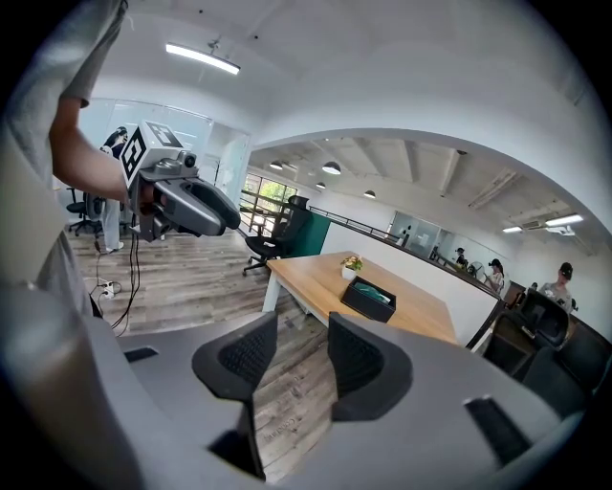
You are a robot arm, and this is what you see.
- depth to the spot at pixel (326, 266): 0.91 m
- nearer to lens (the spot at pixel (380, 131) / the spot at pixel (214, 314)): The spot at pixel (214, 314)
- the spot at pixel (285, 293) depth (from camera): 1.73 m
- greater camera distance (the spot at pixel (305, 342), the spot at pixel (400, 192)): The spot at pixel (400, 192)
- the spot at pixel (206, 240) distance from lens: 2.37 m
